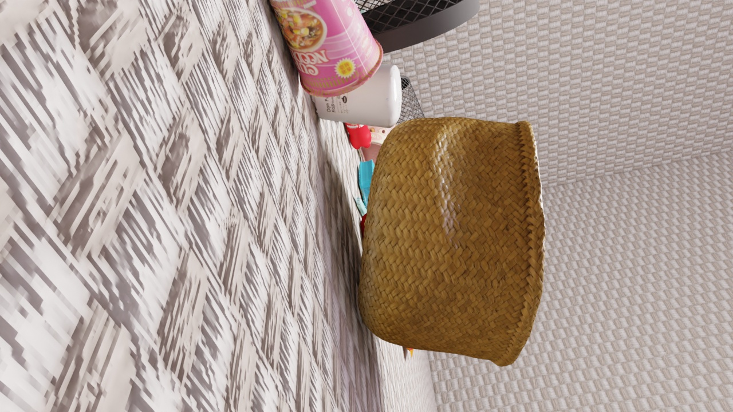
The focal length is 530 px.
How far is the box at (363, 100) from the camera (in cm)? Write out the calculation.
Edges: (317, 115), (401, 78)
Actual size ≈ 11.9 cm
Size in the image = √((401 - 317)² + (115 - 78)²) = 92 px
Depth = focal length × actual size / size in the image = 530 × 11.9 / 92 = 68.6 cm
